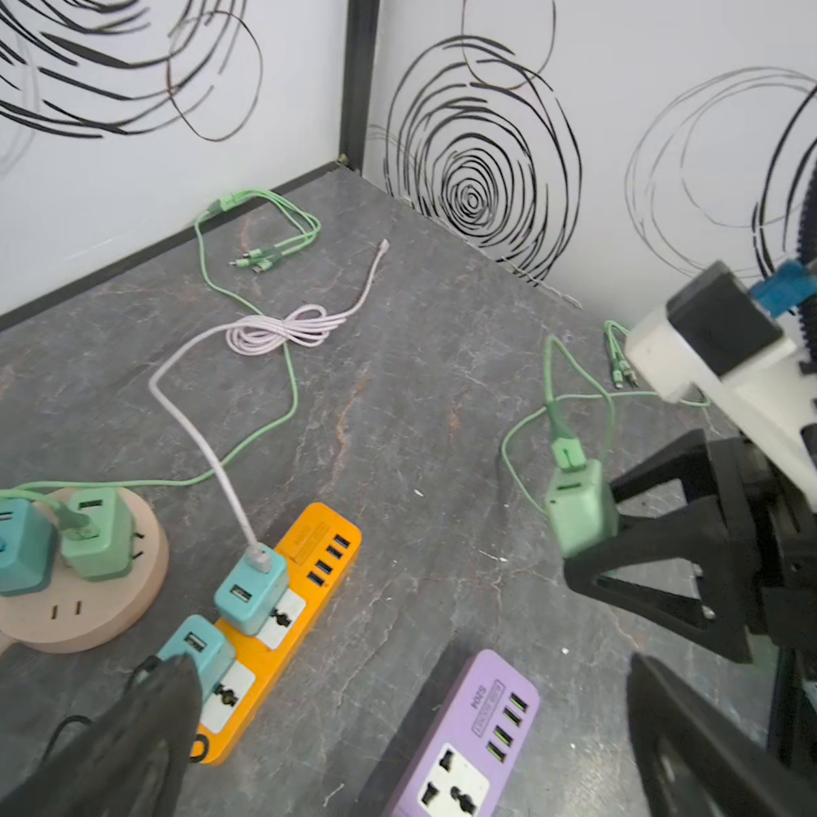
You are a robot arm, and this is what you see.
- Suppose the purple power strip at 455,778 is to be moved into the orange power strip at 319,542's column of the photo. Is the needed shift toward the left?
= yes
- If I'm facing the camera, should I look to my left or right of the orange power strip at 319,542 to find the purple power strip at 455,778?
= left
- Gust hitting the round beige socket at 70,617 on its centre-facing side: would it move right or left in the photo?
= left
